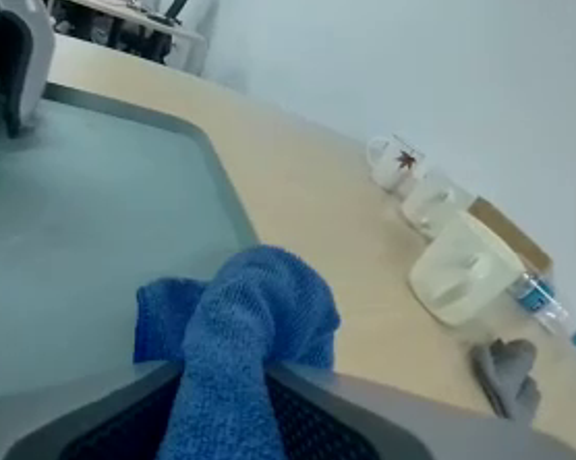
Operator: Given 300 mm, is the cloth at 235,332 nearer the camera than that?
Robot: yes
Operator: the depth at the tray at 27,231? Answer in a sentence.
Robot: The camera depth at the tray at 27,231 is 134 mm.
Operator: Find the depth of the spot at pixel 228,231. Answer in a sentence.
Robot: The picture puts the spot at pixel 228,231 at a depth of 235 mm.
Operator: What is the Euclidean distance between the tray at 27,231 and the cloth at 235,332? Answer in a sentence.
Robot: A straight line from the tray at 27,231 to the cloth at 235,332 would be 129 mm long.
Operator: Where along the depth axis is the spot at pixel 388,59, counting from the camera? Answer in a sentence.
Robot: The distance from the camera to the spot at pixel 388,59 is 1027 mm.
Operator: At what distance from the camera does the spot at pixel 156,270 appear? Answer in a sentence.
Robot: In this image, the depth of the spot at pixel 156,270 is roughly 168 mm.
Operator: distance between the spot at pixel 13,160 and the spot at pixel 465,332? Answer in a sentence.
Robot: Measured in 3D, the distance from the spot at pixel 13,160 to the spot at pixel 465,332 is 426 mm.
